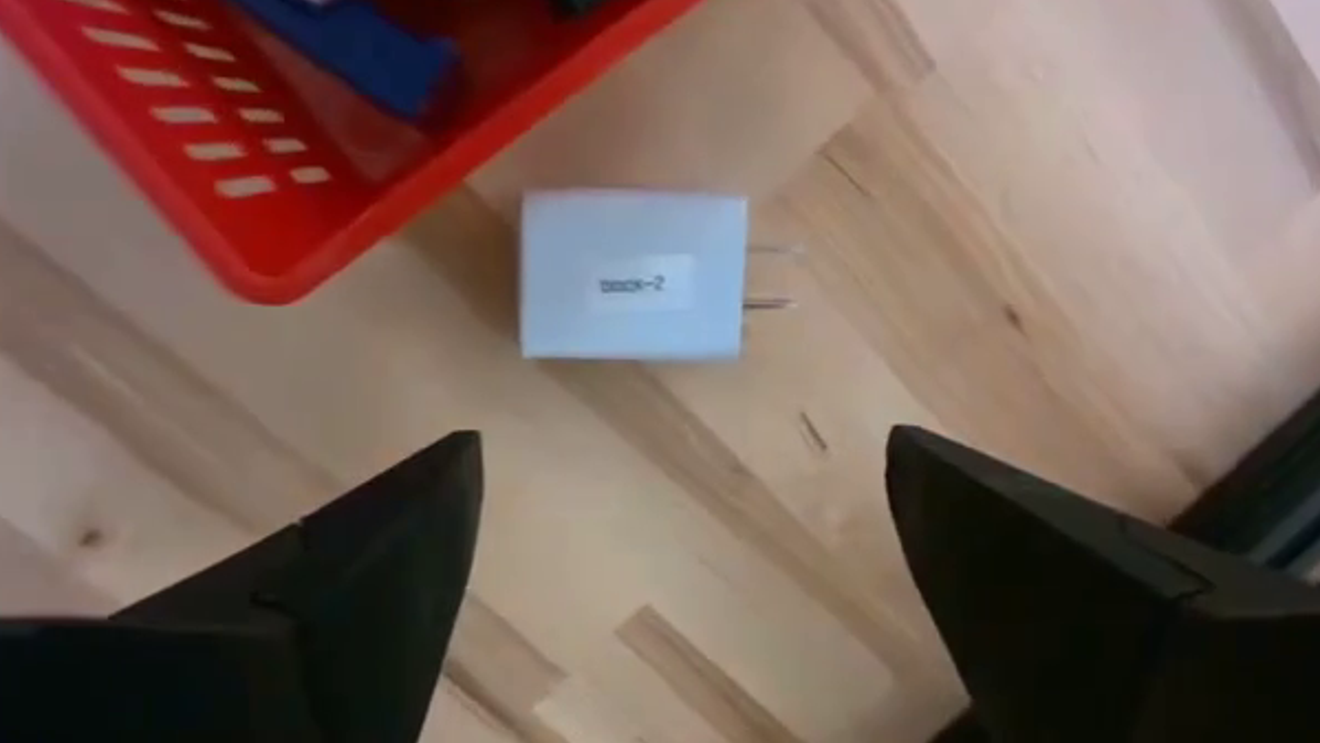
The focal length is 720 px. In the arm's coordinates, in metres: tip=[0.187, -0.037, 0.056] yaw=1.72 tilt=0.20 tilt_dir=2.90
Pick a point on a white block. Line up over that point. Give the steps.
White block: pixel (633, 276)
Where the gripper would land: (652, 367)
Offset right in the image ~ -0.006 m
Offset up in the image ~ 0.024 m
Image right, in the arm's axes = (cos(yaw), sin(yaw)) = (cos(1.72), sin(1.72)) = (-0.149, 0.989)
Image up, in the arm's axes = (-sin(yaw), cos(yaw)) = (-0.989, -0.149)
Move = offset right * image right + offset up * image up = -0.006 * (-0.149, 0.989) + 0.024 * (-0.989, -0.149) = (-0.023, -0.010) m
Goal = tip + move = (0.187, -0.037) + (-0.023, -0.010) = (0.164, -0.047) m
Distance to move = sqrt((-0.023)**2 + (-0.010)**2) = 0.025 m
Already lined up (within 0.02 m)? 0.025 >= 0.02, so no
